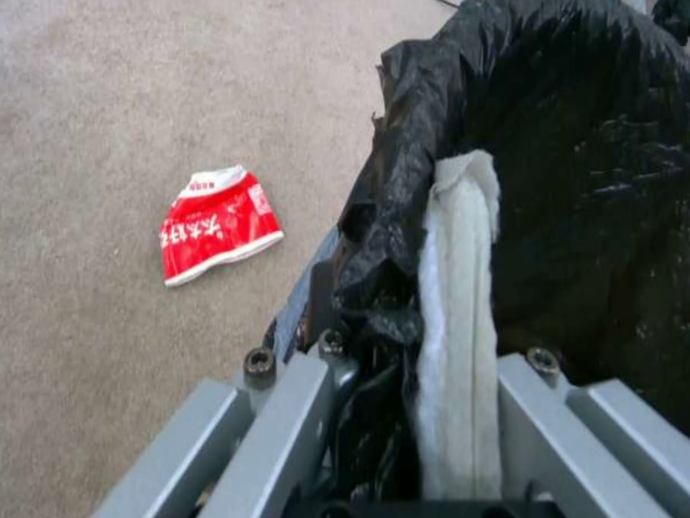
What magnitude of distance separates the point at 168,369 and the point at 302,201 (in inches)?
10.68

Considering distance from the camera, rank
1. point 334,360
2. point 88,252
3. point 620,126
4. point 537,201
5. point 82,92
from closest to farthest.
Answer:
point 334,360 → point 620,126 → point 537,201 → point 88,252 → point 82,92

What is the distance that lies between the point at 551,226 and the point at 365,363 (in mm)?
148

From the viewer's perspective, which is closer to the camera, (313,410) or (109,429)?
(313,410)

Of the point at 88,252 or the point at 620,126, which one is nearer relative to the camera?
the point at 620,126

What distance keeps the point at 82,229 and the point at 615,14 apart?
553 millimetres

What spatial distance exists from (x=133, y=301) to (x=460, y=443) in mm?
455

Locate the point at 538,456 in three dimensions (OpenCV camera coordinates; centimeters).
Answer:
(3.7, 2.8, 7.2)

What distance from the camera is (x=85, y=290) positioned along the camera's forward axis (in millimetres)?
434

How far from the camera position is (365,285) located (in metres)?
0.091

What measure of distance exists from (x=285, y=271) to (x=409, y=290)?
1.412ft

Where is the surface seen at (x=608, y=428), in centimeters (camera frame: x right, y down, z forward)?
(5.5, 2.6, 7.8)

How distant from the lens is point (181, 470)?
68 mm

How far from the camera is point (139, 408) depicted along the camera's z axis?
387 mm

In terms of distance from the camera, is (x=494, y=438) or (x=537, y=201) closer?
(x=494, y=438)

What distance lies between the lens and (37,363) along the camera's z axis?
0.383m

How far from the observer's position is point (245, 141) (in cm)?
62.2

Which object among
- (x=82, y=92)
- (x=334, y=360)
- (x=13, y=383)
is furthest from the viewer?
(x=82, y=92)

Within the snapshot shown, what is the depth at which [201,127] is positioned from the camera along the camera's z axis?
0.614 m

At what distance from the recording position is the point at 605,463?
6.4 cm

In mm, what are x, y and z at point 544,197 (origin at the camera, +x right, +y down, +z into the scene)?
(101, -23, 188)

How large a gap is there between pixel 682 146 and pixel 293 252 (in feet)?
1.412

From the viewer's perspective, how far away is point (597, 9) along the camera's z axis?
5.38 inches
